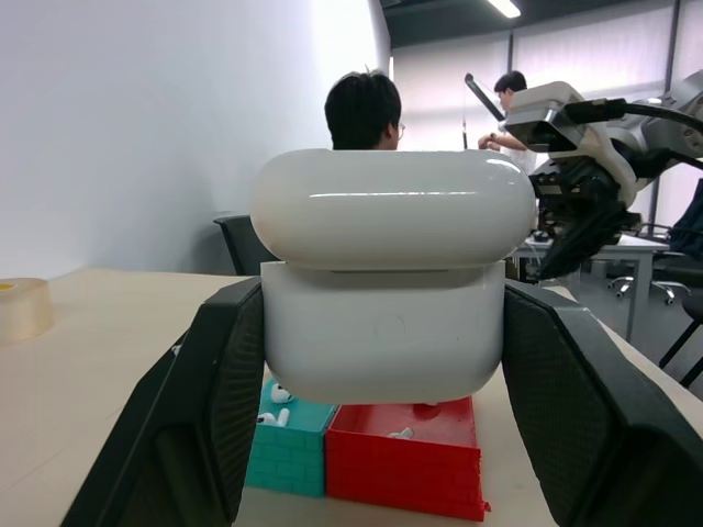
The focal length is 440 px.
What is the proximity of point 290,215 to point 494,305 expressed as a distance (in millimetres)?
46

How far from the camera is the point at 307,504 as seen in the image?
0.23m

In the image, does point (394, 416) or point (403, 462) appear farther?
point (394, 416)

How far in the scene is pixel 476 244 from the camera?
78 mm

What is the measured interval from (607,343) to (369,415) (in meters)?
0.26

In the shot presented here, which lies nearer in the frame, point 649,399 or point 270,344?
point 649,399

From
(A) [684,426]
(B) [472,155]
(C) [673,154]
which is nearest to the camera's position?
(A) [684,426]

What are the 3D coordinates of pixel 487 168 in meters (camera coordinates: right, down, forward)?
(0.026, -0.018, 0.079)

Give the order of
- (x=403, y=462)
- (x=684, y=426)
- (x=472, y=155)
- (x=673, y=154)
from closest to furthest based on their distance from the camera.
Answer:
(x=684, y=426) → (x=472, y=155) → (x=403, y=462) → (x=673, y=154)

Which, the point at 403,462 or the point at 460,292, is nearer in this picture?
the point at 460,292

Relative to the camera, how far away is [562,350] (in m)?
0.07

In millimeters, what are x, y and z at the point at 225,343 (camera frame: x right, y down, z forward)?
(-20, 13, 71)

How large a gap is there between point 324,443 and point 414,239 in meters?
0.17

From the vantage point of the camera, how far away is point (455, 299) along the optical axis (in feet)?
0.28

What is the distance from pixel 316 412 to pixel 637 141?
0.30 meters

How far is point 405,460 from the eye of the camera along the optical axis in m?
0.21

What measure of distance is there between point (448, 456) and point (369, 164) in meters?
0.17

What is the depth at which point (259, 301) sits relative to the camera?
0.09 meters

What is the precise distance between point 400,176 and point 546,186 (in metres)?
0.27

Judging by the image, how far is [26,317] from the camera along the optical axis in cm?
49.1

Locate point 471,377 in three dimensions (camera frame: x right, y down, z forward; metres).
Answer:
(0.026, 0.023, 0.089)

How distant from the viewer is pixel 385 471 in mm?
213

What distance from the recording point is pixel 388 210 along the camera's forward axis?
0.249 feet
